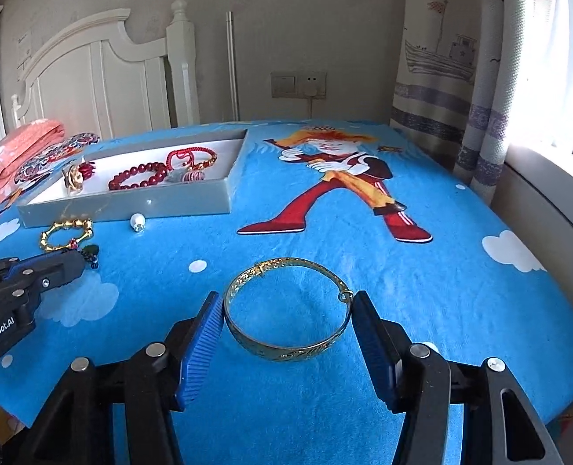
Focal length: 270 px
<question>How far back is pixel (64, 146) relative to the blue cartoon cloth near (374, 248), as seen by the camera?
A) 88.4 centimetres B) 47.7 centimetres</question>
<answer>B</answer>
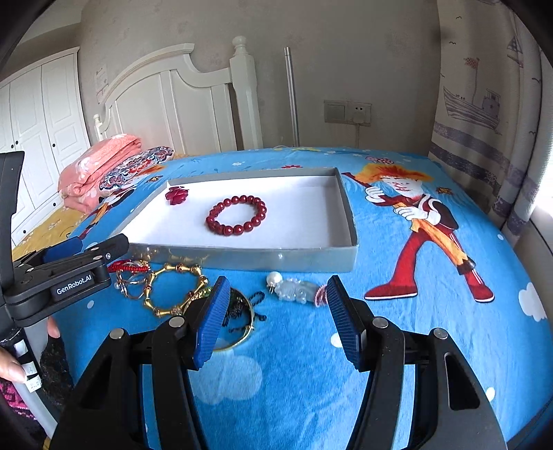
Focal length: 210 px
<question>How far back is pixel (320, 187) relative to pixel (232, 315), as seen by the camera?
A) 8.2 centimetres B) 27.4 centimetres C) 15.0 centimetres</question>
<answer>C</answer>
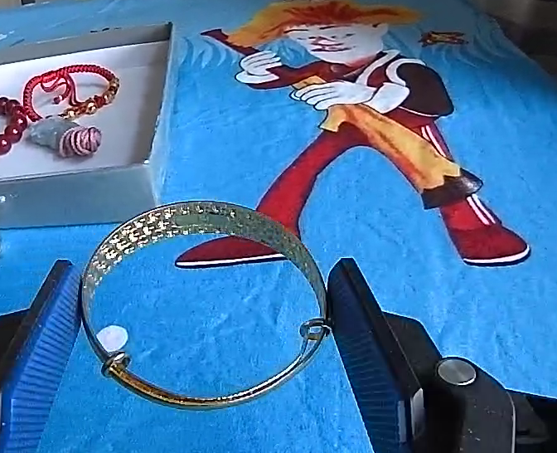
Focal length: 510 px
<question>How far back is pixel (251, 96) relative to pixel (207, 295), as seen by the camera?
A) 7.6 centimetres B) 11.2 centimetres</question>
<answer>B</answer>
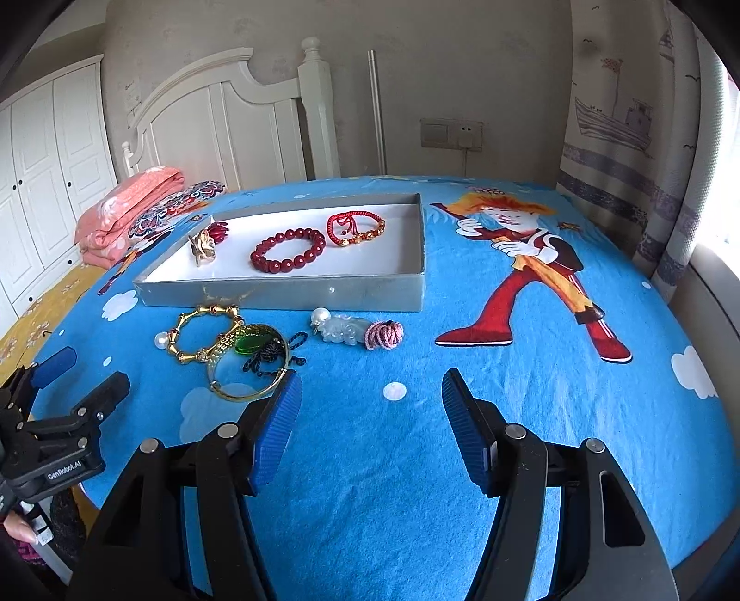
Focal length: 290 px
<question>How far back is the gold ornament near (203, 249) relative to the blue cartoon cloth near (508, 370), as seen by the camera?
A) 13.4 centimetres B) 2.8 centimetres C) 6.2 centimetres</question>
<answer>A</answer>
